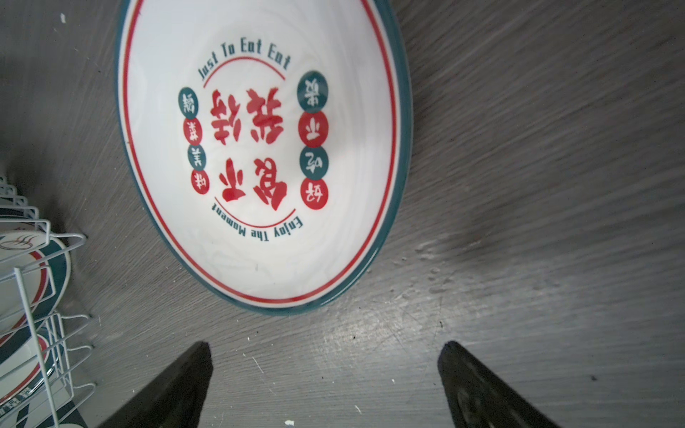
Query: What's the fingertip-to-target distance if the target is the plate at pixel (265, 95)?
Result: Roughly 125 mm
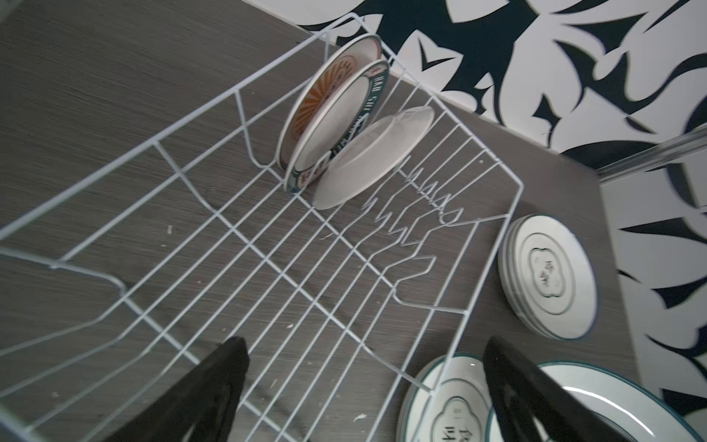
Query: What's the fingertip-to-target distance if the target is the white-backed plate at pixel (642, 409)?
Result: Roughly 408 mm
